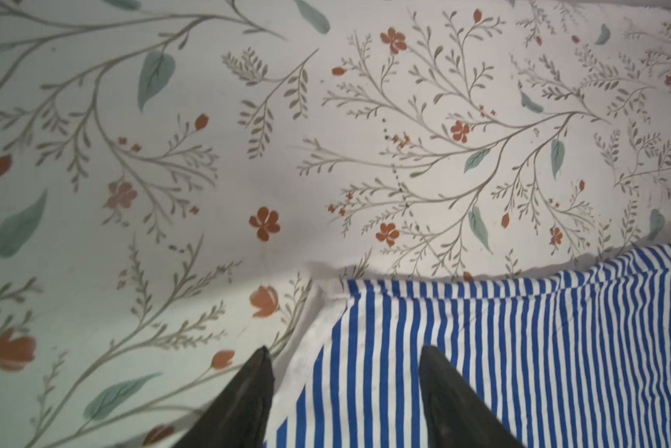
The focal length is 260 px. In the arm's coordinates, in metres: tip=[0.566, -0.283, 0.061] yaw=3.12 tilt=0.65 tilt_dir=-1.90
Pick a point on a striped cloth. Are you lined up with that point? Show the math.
Striped cloth: at (582, 355)
Where the gripper would land, going straight down: (327, 325)
Error right in the picture ≈ 0.186 m
Error up in the picture ≈ -0.030 m
Picture right, in the arm's axes = (cos(yaw), sin(yaw)) = (cos(3.12), sin(3.12)) = (-1.000, 0.022)
Picture up, in the arm's axes = (-sin(yaw), cos(yaw)) = (-0.022, -1.000)
Move = error right × picture right + error up × picture up = 0.186 × (-1.000, 0.022) + (-0.030) × (-0.022, -1.000) = (-0.185, 0.034) m
Target = tip + move = (0.566, -0.283) + (-0.185, 0.034) = (0.381, -0.249) m
Length of the move = √((-0.185)² + 0.034²) = 0.188 m
Lined up (within 0.02 m)? 0.188 ≥ 0.02, so no
